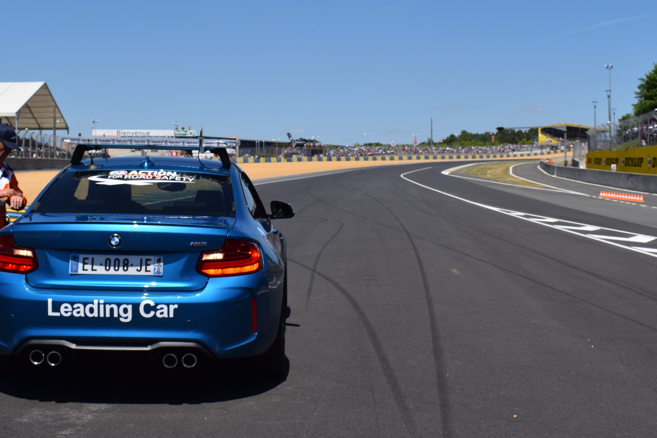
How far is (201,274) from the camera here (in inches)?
177

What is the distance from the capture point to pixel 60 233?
4.48 metres

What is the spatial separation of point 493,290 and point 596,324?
1840 millimetres

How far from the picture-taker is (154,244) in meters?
4.44

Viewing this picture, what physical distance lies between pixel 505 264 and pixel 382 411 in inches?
260

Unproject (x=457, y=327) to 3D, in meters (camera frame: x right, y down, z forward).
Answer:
(1.10, 0.92, 6.77)

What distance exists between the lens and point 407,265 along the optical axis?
10632mm

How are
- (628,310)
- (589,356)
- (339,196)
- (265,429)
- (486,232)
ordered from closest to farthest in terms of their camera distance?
(265,429), (589,356), (628,310), (486,232), (339,196)

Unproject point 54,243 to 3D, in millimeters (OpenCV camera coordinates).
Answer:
(-1520, 135, 4477)

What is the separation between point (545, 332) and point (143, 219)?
3.61 m

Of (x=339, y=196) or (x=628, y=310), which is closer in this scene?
(x=628, y=310)

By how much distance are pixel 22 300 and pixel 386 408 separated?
6.91ft

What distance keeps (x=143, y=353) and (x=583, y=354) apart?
3267 millimetres

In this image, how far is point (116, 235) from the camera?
4.43 m

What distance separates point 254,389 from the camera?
497 centimetres

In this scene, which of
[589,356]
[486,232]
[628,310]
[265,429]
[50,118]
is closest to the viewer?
[265,429]

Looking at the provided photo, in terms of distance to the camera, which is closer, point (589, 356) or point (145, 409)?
point (145, 409)

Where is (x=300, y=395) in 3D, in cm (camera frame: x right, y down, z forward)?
(-17, 106, 484)

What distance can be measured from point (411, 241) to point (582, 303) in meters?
5.96

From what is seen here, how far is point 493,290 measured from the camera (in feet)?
28.5

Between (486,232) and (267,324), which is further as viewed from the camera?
(486,232)

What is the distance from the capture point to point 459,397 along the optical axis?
4.78 metres

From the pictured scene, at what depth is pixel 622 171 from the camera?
43.1 metres
